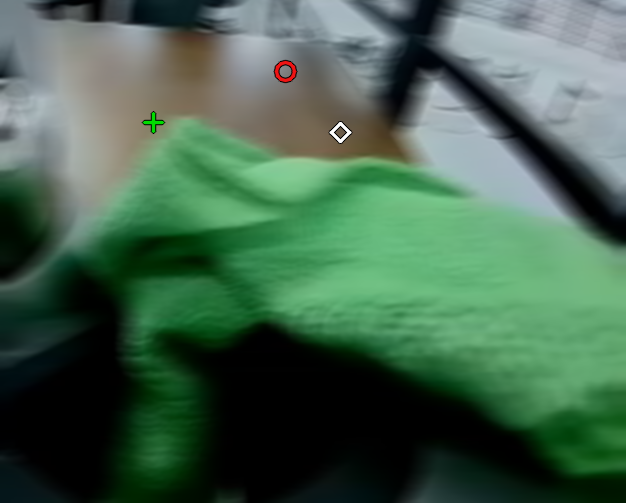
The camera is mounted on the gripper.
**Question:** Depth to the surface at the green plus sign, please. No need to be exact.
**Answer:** 30 cm

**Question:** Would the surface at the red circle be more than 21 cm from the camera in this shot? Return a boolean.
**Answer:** True

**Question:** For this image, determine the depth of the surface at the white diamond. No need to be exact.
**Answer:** 36 cm

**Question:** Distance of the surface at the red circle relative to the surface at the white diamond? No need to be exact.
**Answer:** 15 cm

